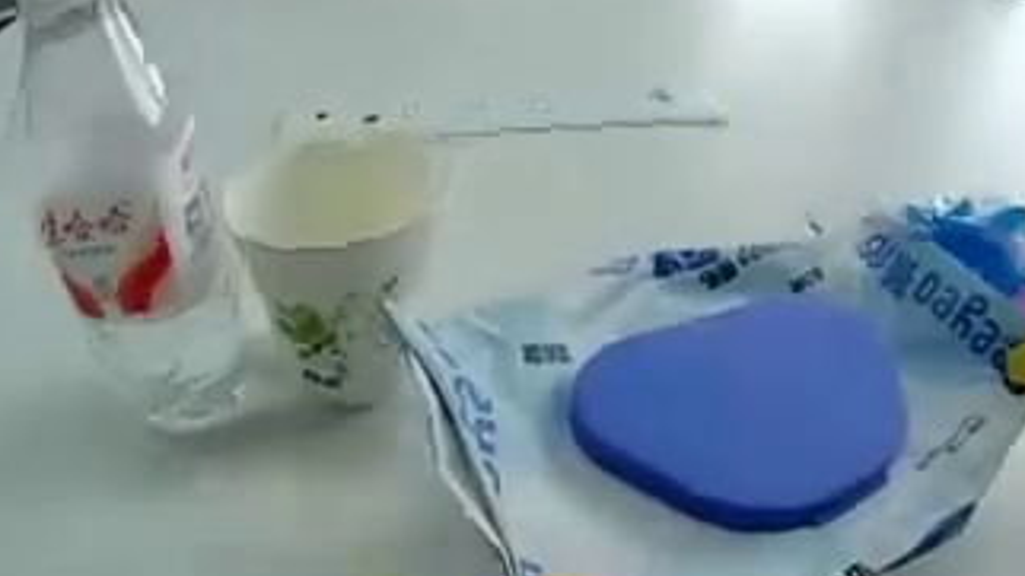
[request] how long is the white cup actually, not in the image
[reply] About 79 mm
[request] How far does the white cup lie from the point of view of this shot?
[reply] About 216 mm
